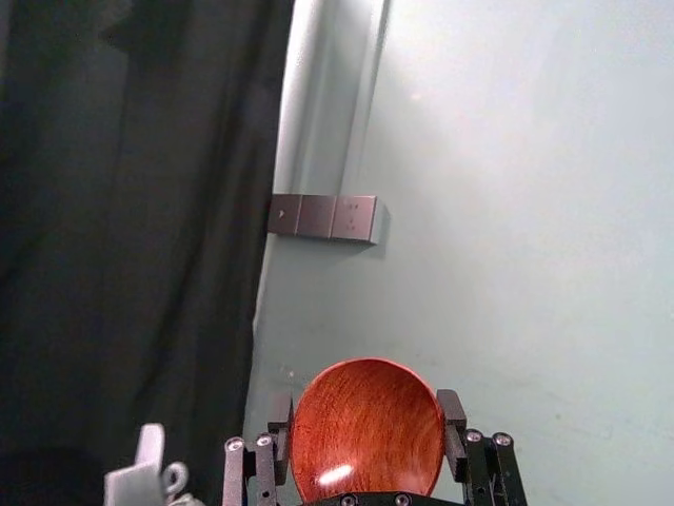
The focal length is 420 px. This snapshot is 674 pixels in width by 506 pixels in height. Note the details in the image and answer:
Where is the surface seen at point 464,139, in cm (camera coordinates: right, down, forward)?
(23.0, -20.4, 73.8)

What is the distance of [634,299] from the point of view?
57.4 centimetres

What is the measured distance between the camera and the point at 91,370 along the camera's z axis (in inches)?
29.76

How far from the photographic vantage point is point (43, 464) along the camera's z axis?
70.9 cm

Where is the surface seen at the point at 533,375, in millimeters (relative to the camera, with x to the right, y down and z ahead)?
(301, 186, 629)

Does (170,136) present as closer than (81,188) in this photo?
No

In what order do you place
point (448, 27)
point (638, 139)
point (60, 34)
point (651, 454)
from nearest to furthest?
point (651, 454) → point (638, 139) → point (60, 34) → point (448, 27)

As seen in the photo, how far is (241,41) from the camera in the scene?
862 millimetres

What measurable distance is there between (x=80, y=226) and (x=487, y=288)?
0.70 m

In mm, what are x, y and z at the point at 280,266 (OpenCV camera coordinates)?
(-124, 27, 929)

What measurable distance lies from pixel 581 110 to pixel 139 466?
2.396ft

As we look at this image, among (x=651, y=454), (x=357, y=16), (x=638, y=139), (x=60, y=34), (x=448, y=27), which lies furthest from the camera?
(x=357, y=16)

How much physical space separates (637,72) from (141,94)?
2.694 ft

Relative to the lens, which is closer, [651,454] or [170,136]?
[651,454]

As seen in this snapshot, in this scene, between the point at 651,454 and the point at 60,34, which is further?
the point at 60,34

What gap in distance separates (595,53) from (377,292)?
52.7cm

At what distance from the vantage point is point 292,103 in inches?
36.57

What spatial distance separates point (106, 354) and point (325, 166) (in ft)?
1.87

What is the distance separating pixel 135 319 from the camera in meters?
0.80

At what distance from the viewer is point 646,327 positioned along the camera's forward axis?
56.3 cm

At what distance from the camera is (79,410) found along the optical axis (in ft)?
2.46

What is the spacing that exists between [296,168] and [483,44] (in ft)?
1.45

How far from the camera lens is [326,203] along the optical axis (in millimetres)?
830
